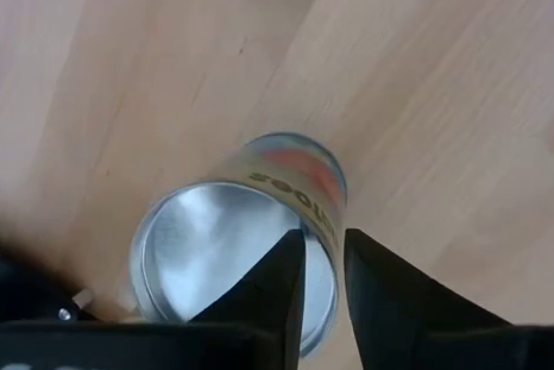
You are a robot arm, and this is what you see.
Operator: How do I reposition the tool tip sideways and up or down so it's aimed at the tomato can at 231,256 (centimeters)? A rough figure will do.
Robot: 3 centimeters left, 1 centimeter down
